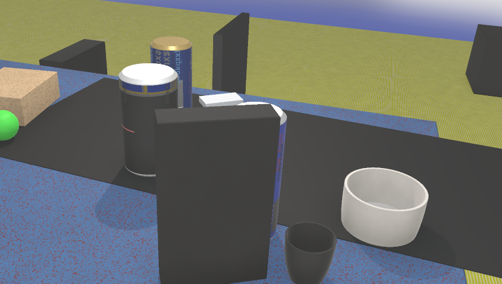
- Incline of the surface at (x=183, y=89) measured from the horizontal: 90°
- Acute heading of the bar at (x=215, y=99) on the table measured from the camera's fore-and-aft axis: 65°
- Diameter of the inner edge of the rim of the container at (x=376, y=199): 80 mm
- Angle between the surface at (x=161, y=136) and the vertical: 0°
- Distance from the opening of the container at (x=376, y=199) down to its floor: 42 mm
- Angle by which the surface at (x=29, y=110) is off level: 90°
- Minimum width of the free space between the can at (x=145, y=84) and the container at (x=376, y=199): 205 mm
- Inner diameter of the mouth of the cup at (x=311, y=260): 43 mm
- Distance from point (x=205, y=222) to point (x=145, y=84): 202 mm
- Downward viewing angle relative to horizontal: 27°
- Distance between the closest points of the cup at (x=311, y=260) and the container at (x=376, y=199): 57 mm
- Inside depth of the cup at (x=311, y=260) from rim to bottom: 37 mm
